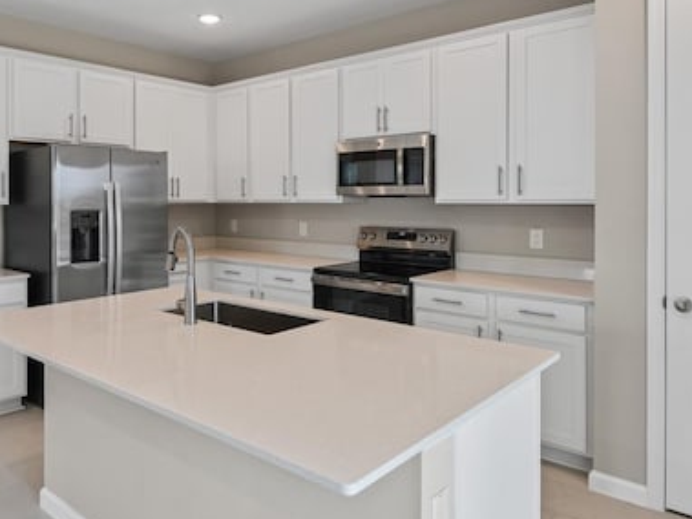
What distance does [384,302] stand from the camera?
3.68 meters

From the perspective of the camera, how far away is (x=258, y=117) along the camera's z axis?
468 cm

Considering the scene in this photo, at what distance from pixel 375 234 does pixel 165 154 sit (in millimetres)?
1680

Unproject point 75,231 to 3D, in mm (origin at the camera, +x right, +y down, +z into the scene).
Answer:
(-1755, -181, 3586)

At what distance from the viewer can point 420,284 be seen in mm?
3556

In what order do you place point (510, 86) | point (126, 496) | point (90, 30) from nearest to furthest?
point (126, 496)
point (510, 86)
point (90, 30)

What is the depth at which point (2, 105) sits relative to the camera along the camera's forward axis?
3.53m

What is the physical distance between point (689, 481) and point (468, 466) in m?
1.68

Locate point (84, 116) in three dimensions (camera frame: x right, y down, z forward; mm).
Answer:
(-1917, -1051, 4007)

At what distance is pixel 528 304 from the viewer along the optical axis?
10.6ft

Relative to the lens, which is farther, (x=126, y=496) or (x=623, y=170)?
(x=623, y=170)

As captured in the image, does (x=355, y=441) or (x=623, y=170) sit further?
(x=623, y=170)

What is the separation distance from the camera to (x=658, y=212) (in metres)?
2.71

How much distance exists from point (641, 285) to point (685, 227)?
0.30m

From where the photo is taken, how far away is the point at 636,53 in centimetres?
272

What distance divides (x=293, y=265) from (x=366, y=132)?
108 cm

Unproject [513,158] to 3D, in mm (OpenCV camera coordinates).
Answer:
(939, -590, 3489)

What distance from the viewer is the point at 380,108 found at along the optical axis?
399 centimetres

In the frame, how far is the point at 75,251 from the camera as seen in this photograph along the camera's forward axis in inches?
142

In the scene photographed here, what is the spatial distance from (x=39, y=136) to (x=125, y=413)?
8.47ft

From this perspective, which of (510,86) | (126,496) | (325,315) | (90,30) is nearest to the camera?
(126,496)

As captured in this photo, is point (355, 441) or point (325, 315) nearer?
point (355, 441)

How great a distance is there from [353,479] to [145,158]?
348 centimetres
